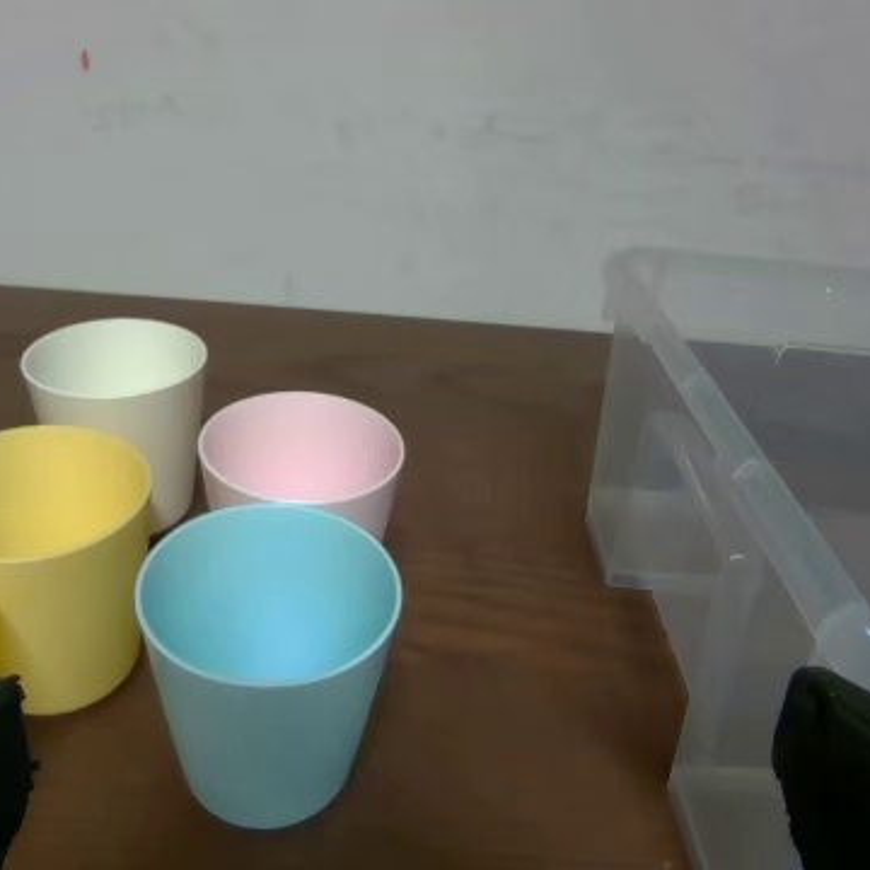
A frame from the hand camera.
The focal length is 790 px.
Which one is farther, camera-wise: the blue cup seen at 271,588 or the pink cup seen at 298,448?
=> the pink cup
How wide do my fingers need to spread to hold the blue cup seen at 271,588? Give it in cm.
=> around 7.0 cm
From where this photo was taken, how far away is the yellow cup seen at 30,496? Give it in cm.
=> around 31.3 cm
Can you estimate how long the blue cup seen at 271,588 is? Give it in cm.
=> around 10.0 cm
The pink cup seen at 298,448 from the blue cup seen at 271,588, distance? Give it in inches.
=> around 4.0 in
